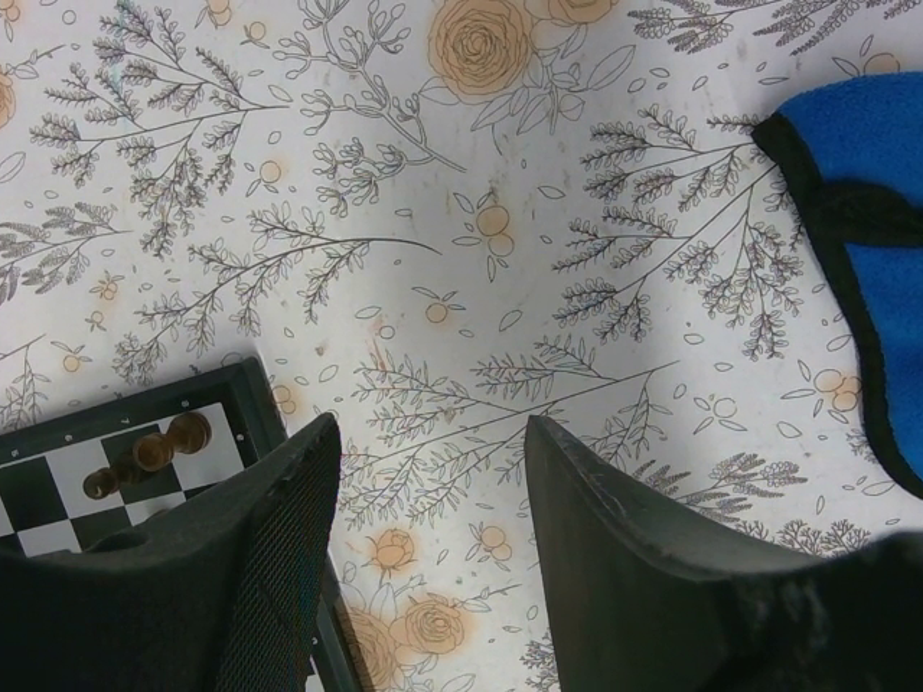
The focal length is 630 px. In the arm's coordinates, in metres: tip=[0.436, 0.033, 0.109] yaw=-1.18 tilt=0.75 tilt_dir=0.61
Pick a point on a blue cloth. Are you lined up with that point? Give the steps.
Blue cloth: at (922, 133)
Where the gripper would land if it went straight down: (488, 361)
Offset right in the picture ≈ 0.132 m
Offset up in the picture ≈ 0.076 m
Picture right, in the arm's axes = (cos(yaw), sin(yaw)) = (cos(-1.18), sin(-1.18)) = (0.381, -0.925)
Picture up, in the arm's axes = (-sin(yaw), cos(yaw)) = (0.925, 0.381)
Move = offset right × picture right + offset up × picture up = 0.132 × (0.381, -0.925) + 0.076 × (0.925, 0.381) = (0.121, -0.093) m
Goal = tip + move = (0.436, 0.033) + (0.121, -0.093) = (0.557, -0.060) m
Distance to move = √(0.121² + (-0.093)²) = 0.153 m
Lined up (within 0.02 m)? 0.153 ≥ 0.02, so no
